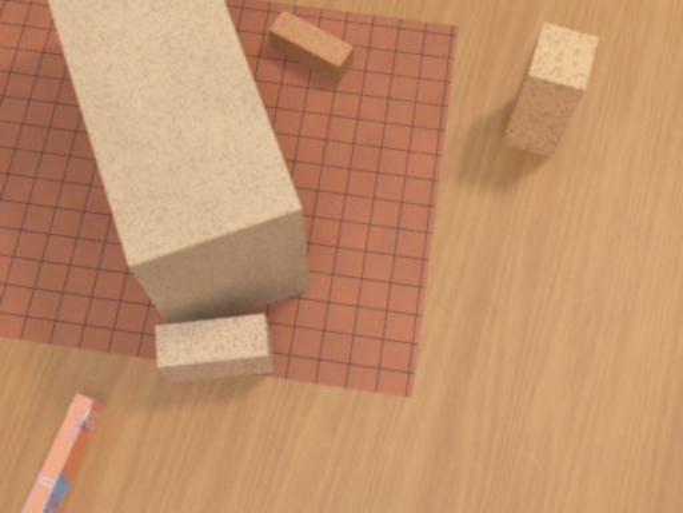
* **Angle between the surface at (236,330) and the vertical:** 90 deg
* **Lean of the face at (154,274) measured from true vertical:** 0 deg
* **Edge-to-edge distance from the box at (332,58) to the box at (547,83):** 111 mm
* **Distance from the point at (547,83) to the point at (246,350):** 227 mm
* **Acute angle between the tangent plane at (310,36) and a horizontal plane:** 0 deg
